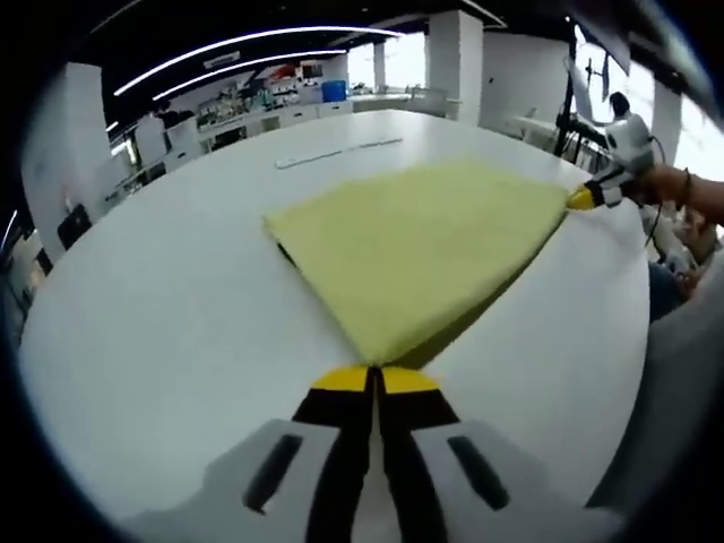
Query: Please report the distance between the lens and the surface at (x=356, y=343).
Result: 5.3 inches
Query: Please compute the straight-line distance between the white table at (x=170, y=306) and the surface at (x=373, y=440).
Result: 8.4 inches
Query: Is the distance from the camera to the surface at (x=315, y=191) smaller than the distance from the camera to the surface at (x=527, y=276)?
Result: No
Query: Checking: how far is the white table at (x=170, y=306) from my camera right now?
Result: 6.6 inches
